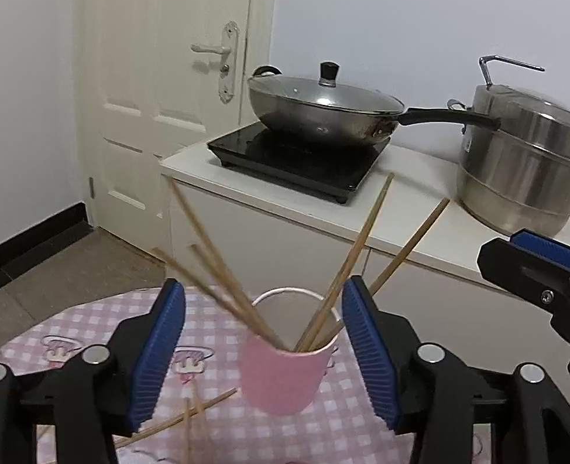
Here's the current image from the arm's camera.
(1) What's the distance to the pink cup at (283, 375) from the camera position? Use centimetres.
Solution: approx. 29.2 cm
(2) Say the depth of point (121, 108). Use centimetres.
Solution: approx. 128.9 cm
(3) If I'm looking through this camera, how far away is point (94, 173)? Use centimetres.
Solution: approx. 154.7 cm
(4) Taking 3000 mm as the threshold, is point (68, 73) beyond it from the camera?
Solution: no
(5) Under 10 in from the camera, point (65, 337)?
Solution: no
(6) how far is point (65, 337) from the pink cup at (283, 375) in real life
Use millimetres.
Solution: approx. 264 mm
